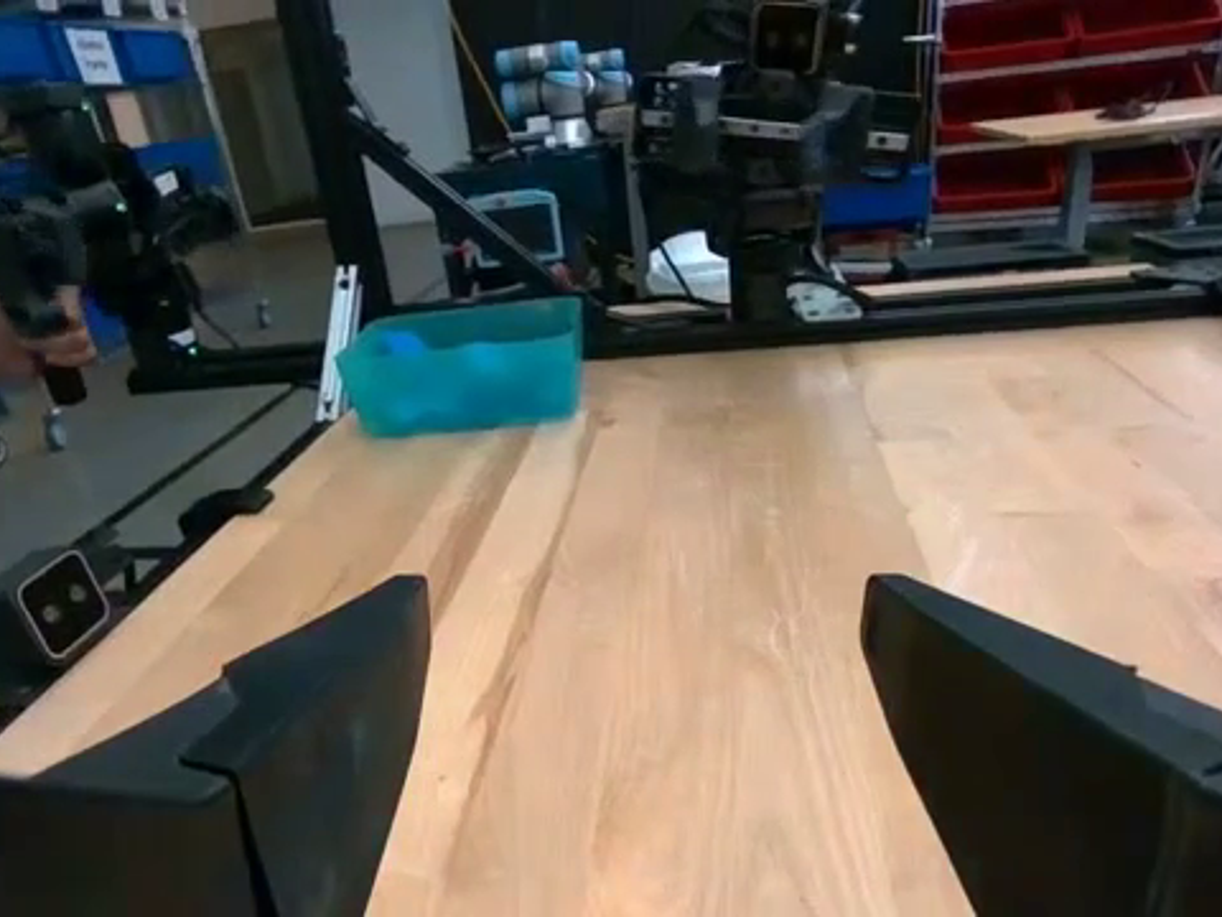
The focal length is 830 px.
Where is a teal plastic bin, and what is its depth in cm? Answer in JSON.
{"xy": [459, 370], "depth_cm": 61.5}
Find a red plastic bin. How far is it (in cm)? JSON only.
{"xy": [1014, 42], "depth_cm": 353.0}
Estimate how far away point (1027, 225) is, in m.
3.75
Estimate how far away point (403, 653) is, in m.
0.09
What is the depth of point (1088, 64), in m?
3.45
